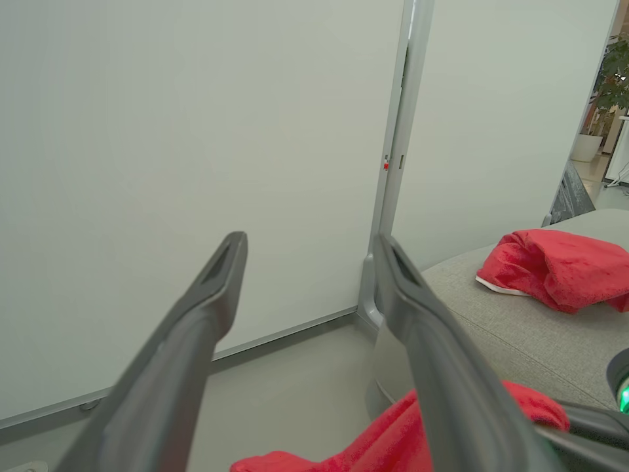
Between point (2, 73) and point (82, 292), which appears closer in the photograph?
point (2, 73)

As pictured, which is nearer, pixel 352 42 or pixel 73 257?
pixel 73 257

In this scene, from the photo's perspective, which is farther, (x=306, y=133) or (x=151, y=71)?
(x=306, y=133)

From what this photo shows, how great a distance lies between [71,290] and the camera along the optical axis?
485 millimetres

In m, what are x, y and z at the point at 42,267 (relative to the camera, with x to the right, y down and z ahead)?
(-0.404, 0.047, 0.450)

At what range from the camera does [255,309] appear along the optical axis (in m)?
0.71

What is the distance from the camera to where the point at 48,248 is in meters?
0.45

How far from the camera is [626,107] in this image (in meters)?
3.01

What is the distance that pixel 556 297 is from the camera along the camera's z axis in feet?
1.44

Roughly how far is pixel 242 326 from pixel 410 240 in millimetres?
514

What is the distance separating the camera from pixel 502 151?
97.3 centimetres

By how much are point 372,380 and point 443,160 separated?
1.918ft

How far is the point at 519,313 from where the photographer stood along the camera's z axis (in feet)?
1.53

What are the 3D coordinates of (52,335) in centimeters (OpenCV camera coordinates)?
(-42.4, 16.2, 49.3)

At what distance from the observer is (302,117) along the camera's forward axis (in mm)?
590

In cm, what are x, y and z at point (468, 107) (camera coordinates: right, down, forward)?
(39.7, -33.1, 82.2)

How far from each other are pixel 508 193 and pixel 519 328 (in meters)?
0.80

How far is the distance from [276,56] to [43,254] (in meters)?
0.47

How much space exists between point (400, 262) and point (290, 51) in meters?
0.54

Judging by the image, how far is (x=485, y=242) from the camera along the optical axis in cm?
113.5

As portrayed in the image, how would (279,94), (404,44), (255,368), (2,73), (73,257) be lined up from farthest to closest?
(255,368)
(404,44)
(279,94)
(73,257)
(2,73)

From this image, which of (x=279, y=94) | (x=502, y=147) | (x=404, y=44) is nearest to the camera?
(x=279, y=94)

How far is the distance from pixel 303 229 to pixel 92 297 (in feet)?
1.34
